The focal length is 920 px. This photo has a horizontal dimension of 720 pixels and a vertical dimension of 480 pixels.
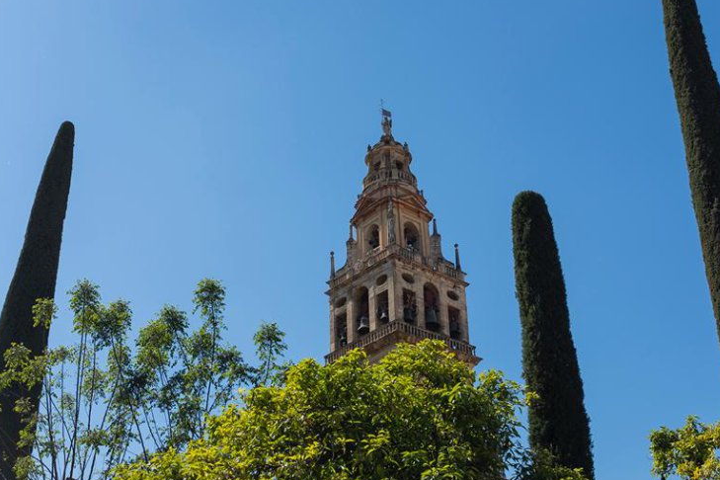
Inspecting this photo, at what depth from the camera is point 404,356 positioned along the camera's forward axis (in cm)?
1899

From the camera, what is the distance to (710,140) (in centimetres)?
2791

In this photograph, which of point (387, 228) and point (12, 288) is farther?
point (387, 228)

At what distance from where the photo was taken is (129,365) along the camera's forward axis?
22.7 metres

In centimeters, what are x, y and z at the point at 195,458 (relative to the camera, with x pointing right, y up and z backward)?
(-305, -405, -1711)

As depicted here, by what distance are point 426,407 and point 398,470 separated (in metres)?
1.67

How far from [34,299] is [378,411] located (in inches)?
793

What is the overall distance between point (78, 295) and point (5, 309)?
12105mm

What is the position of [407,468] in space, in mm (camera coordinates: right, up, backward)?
(794, -3825, -15429)

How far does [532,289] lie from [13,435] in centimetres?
1619

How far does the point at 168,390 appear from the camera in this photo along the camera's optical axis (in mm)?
22700

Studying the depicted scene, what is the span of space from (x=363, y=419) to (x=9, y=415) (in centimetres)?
1620

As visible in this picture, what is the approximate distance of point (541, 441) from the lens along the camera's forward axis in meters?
23.3

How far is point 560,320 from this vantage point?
83.4ft

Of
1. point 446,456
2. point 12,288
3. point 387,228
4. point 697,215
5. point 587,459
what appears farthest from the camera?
point 387,228

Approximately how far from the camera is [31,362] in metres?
22.2

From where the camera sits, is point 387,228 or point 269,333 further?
point 387,228

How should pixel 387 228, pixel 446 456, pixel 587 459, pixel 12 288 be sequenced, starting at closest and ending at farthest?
pixel 446 456, pixel 587 459, pixel 12 288, pixel 387 228

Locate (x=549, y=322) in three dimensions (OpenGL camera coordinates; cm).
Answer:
(520, -226, -2525)

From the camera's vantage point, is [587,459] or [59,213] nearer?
[587,459]

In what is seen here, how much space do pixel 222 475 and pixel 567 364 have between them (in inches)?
455

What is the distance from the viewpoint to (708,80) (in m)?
29.6

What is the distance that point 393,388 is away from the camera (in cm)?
1691
